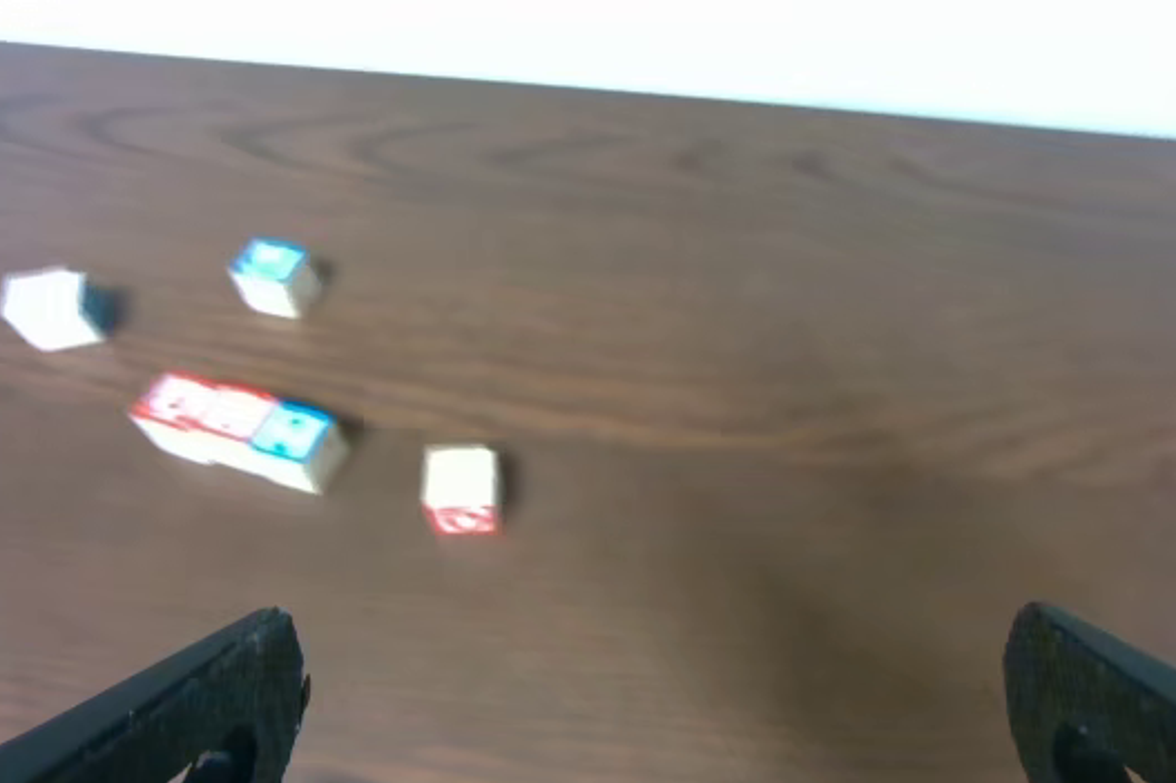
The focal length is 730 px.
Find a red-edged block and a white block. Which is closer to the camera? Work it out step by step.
Red-edged block: at (170, 409), depth ≈ 35.3 cm
White block: at (52, 302), depth ≈ 38.8 cm
Compare the depths: 35.3 < 38.8
Closer: red-edged block
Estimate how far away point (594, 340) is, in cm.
43.5
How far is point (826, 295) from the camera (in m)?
0.47
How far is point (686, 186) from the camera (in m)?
0.53
